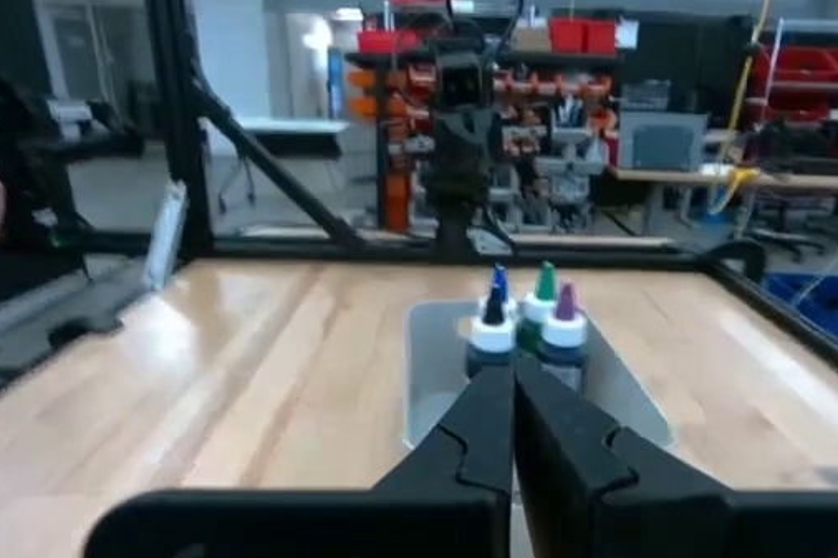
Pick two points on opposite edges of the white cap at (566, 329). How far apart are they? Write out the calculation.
Actual span ≈ 2.8 cm
Opposite edges: (544, 329), (587, 329)
Span in pixels = 587 − 544 = 43 px
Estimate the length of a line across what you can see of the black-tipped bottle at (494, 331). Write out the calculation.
Actual span ≈ 2.8 cm
Opposite edges: (471, 331), (514, 331)
Span in pixels = 514 − 471 = 43 px
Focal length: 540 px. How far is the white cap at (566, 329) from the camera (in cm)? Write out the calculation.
Distance = focal length × actual span ÷ span in pixels = 540 × 2.8 ÷ 43 = 35.2 cm
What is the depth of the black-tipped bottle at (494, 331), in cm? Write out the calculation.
Distance = focal length × actual span ÷ span in pixels = 540 × 2.8 ÷ 43 = 35.2 cm
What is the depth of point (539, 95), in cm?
219.3
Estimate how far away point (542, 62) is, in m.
2.17
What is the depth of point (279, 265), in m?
0.64
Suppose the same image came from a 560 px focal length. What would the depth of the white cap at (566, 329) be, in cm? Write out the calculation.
Distance = focal length × actual span ÷ span in pixels = 560 × 2.8 ÷ 43 = 36.5 cm
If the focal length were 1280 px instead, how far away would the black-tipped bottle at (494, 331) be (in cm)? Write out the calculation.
Distance = focal length × actual span ÷ span in pixels = 1280 × 2.8 ÷ 43 = 83.3 cm
